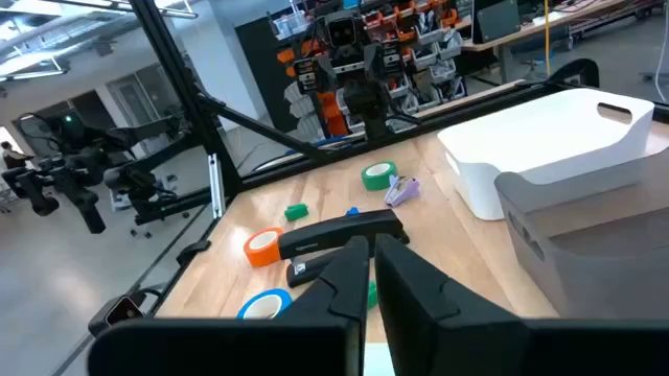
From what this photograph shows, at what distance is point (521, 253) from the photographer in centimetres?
30.0

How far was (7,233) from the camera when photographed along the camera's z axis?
4.00 metres

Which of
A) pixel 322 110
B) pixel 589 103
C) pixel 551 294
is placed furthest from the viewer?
pixel 322 110

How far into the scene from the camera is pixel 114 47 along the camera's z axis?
423.4 cm

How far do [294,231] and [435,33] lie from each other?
6.935 ft

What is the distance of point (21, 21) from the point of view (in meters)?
3.95

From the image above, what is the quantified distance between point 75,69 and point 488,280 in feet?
17.82

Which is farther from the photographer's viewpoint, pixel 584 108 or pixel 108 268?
pixel 108 268

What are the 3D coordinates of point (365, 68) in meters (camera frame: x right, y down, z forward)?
(0.045, -0.189, 0.528)

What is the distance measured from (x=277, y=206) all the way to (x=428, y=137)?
33.9 cm

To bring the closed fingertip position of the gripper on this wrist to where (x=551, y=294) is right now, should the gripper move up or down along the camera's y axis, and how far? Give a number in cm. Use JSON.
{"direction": "down", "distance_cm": 6.2}

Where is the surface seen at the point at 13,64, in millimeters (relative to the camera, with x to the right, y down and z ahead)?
(-3867, -1506, 4029)

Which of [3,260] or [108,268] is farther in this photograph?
[3,260]

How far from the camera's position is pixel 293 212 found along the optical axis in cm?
56.4

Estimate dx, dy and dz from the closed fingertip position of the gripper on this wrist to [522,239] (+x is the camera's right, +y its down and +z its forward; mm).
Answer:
(144, 23, 171)

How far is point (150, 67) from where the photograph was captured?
4347 mm

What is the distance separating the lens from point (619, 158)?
32.0 cm

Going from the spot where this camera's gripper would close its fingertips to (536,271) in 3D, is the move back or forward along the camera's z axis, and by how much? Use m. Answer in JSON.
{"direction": "forward", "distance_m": 0.167}

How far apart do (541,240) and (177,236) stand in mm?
3302

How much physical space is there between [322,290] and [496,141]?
0.44 meters

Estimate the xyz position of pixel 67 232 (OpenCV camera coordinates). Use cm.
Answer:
(-331.6, 52.4, 414.0)

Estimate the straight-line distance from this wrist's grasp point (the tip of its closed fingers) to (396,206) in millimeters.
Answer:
390

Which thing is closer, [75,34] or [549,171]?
[549,171]

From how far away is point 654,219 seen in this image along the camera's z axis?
0.30m

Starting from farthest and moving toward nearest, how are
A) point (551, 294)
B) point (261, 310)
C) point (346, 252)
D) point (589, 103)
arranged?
point (589, 103)
point (261, 310)
point (551, 294)
point (346, 252)

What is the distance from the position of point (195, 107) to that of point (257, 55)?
3990mm

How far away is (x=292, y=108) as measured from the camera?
116.68 inches
